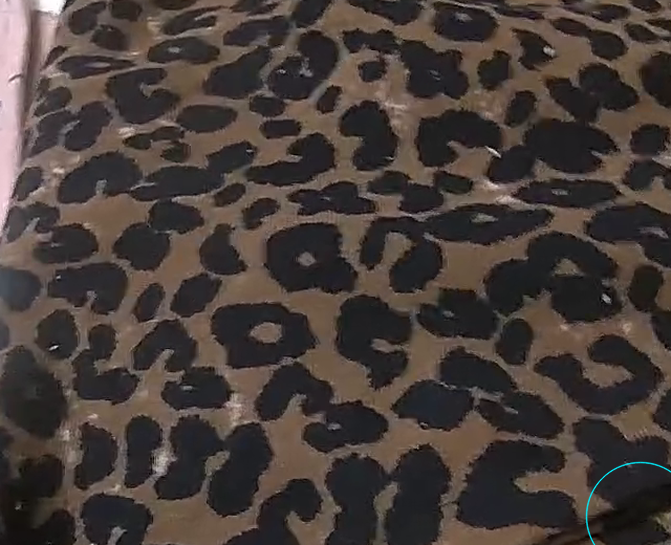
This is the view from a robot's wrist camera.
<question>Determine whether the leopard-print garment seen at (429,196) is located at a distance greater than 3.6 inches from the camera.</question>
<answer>Yep.</answer>
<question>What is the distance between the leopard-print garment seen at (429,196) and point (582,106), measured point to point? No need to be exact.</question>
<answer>About 2 inches.</answer>
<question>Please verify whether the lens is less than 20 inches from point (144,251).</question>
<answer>Yep.</answer>
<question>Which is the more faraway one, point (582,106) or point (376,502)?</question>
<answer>Point (582,106).</answer>
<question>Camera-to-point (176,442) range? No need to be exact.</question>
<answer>About 8 inches.</answer>
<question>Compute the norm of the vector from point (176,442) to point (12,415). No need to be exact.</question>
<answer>About 2 inches.</answer>
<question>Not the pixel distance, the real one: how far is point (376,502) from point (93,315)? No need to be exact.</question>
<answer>About 4 inches.</answer>
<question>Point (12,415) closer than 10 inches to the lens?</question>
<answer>Yep.</answer>
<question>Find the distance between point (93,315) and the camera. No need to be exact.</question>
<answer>About 9 inches.</answer>
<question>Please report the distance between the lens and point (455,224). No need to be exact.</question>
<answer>About 8 inches.</answer>
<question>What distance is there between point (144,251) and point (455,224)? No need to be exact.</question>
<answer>About 4 inches.</answer>
